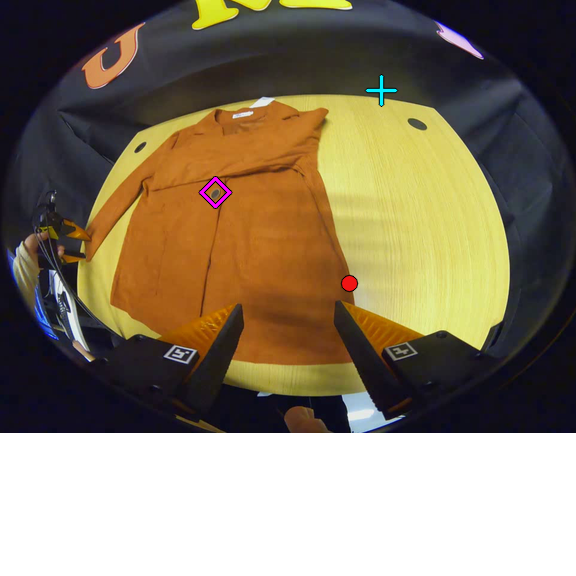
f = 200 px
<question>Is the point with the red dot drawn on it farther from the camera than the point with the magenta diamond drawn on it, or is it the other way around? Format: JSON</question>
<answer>{"value": "point with the magenta diamond drawn on it"}</answer>
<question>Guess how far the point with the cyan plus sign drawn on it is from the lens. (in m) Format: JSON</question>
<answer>{"value_m": 0.397}</answer>
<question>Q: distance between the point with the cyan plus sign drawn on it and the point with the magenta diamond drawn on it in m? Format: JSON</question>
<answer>{"value_m": 0.550}</answer>
